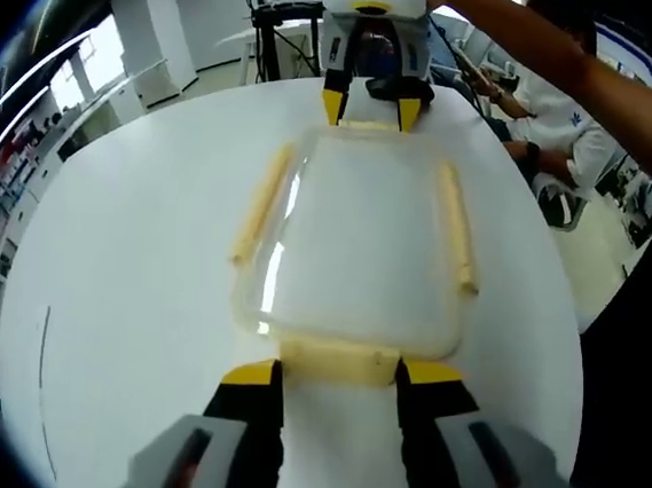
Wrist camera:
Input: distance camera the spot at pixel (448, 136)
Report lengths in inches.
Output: around 9.1in
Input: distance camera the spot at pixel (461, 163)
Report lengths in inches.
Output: around 8.1in
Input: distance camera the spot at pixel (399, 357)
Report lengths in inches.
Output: around 4.6in
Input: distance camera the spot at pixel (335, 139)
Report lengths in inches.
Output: around 9.1in
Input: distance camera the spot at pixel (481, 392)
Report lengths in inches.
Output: around 4.0in
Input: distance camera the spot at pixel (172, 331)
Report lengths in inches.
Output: around 5.3in
